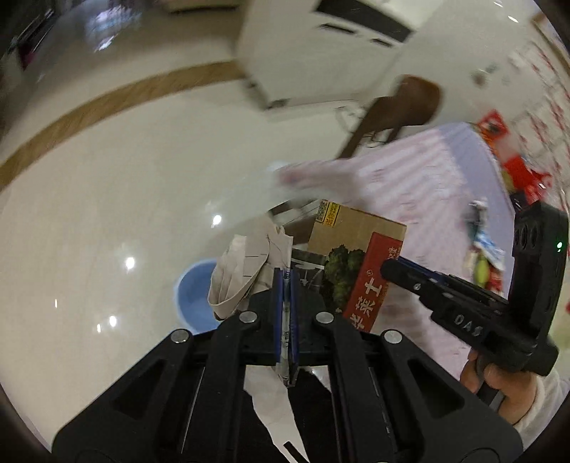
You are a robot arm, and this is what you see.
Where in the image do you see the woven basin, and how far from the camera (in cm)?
The camera can't see the woven basin from here.
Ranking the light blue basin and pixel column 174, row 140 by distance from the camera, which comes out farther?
Pixel column 174, row 140.
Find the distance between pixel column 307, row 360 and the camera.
6.7 centimetres.
